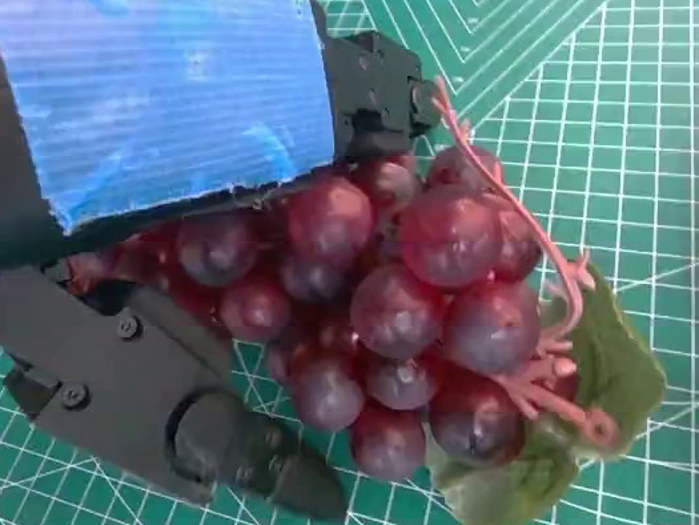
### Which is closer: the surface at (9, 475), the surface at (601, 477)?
the surface at (601, 477)

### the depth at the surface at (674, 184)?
approximately 0.153 m

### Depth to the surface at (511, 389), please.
approximately 0.098 m

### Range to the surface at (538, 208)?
approximately 0.156 m

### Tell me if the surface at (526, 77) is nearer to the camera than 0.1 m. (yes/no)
no

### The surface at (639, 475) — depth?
approximately 0.114 m

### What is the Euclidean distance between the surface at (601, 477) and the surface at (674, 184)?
approximately 0.090 m

